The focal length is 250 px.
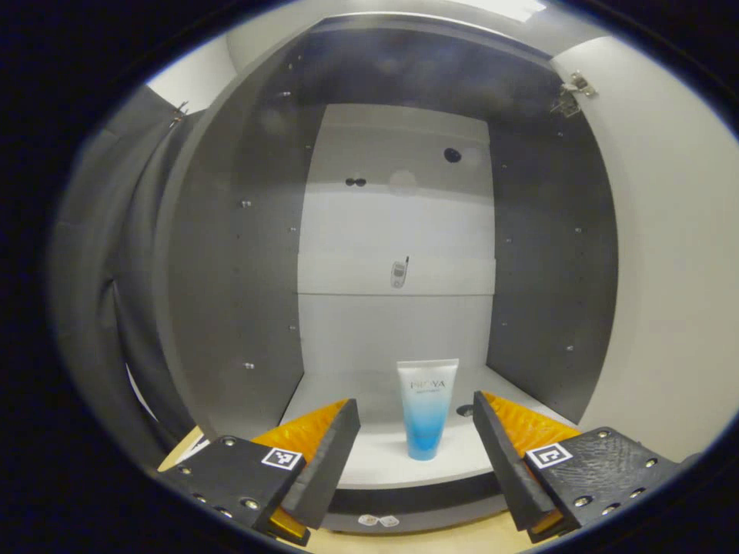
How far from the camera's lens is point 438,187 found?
1.458 feet

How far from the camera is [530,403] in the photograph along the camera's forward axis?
265 millimetres

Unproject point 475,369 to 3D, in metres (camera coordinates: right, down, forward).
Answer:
(0.209, 0.217, 0.434)

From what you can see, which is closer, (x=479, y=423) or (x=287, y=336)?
(x=479, y=423)

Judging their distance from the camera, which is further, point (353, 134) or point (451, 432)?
point (353, 134)

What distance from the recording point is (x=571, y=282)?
0.230 metres

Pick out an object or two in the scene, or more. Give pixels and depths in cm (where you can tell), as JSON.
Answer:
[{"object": "cabinet", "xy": [246, 254], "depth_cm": 22.0}, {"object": "white door", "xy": [684, 269]}, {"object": "white-to-blue tube", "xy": [426, 408], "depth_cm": 18.1}]

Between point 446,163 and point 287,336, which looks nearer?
point 287,336

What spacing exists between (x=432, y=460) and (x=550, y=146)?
1.648 feet

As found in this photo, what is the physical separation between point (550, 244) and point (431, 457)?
34.9 cm

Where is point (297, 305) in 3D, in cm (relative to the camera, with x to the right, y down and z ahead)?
(-13.1, 5.8, 42.8)

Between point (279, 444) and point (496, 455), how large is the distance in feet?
0.336

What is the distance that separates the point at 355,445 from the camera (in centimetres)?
22.5

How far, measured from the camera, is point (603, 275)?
17.5cm

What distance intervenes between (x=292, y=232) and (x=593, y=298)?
1.427 ft

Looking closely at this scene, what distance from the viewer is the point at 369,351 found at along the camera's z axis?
1.439 feet

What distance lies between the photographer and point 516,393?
0.308m

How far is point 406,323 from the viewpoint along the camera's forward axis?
440 millimetres
